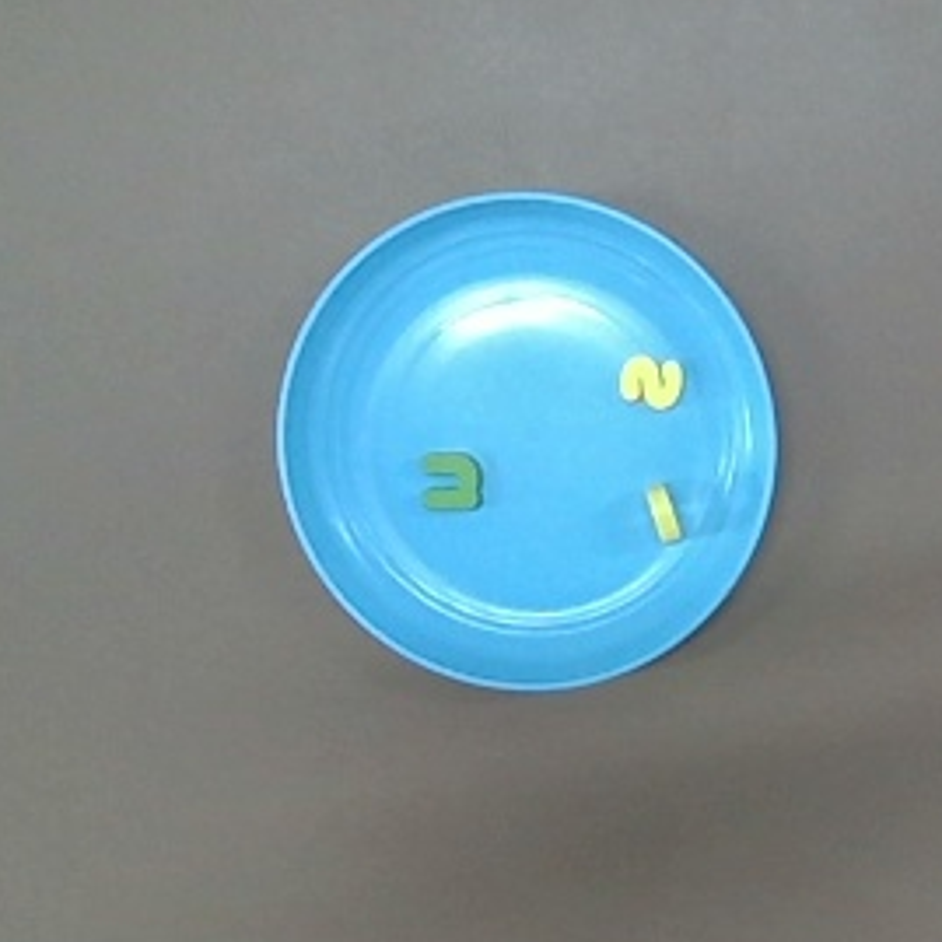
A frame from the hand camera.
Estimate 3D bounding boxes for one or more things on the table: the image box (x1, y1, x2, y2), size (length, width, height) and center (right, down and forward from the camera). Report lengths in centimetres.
blue plate: [277, 193, 777, 690]; [19.2, 19.2, 2.0]; [2.4, -1.0, 55.2] cm

